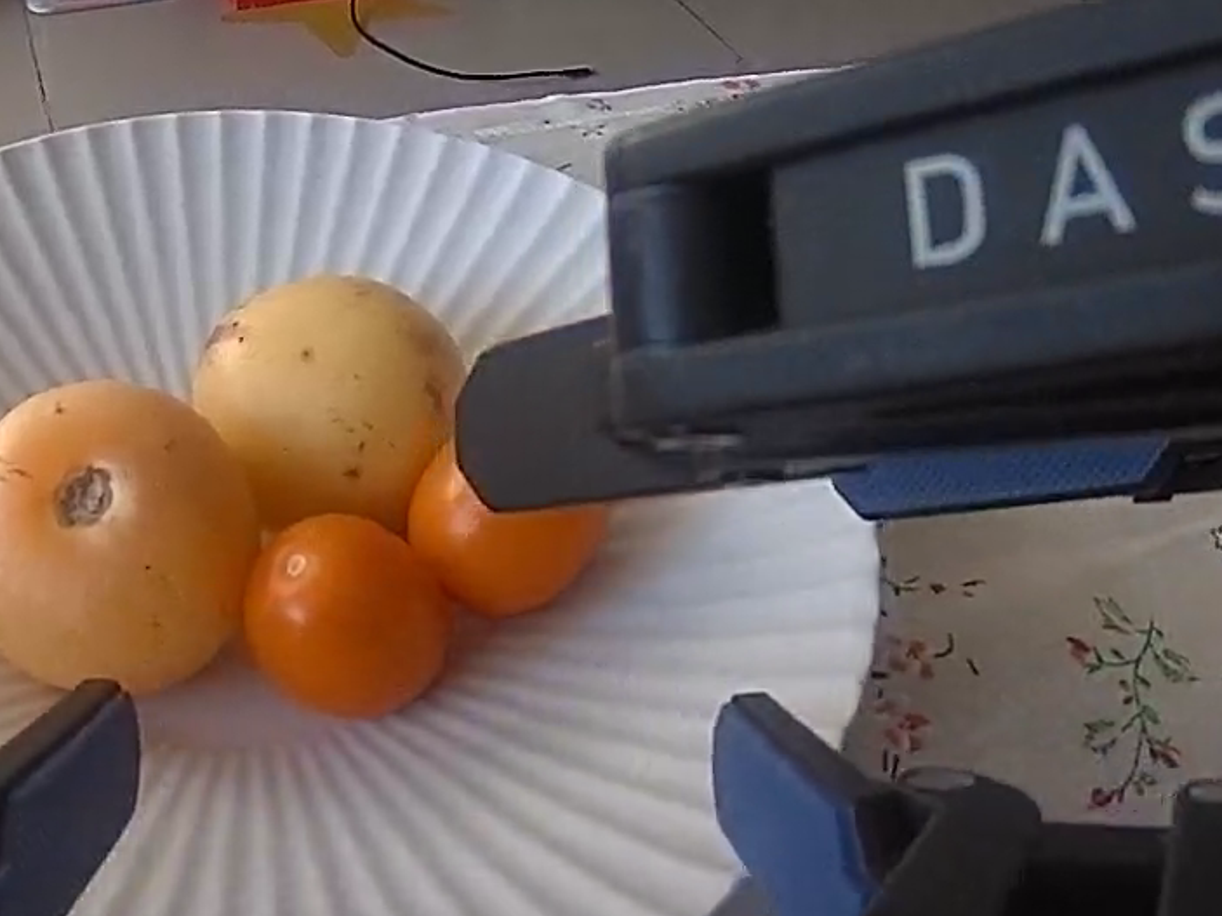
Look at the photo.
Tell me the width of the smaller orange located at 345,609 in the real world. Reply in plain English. About 3.2 cm.
